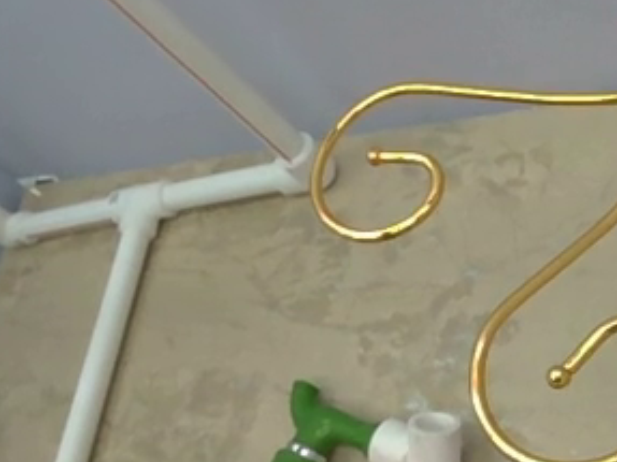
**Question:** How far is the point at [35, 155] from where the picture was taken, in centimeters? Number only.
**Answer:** 100.8

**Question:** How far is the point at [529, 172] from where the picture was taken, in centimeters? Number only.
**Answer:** 68.6

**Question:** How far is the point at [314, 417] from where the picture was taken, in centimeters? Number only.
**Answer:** 64.8

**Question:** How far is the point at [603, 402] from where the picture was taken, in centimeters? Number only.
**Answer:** 56.5

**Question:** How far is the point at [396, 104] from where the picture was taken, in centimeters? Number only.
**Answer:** 76.1

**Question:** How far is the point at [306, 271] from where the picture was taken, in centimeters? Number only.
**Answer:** 76.2

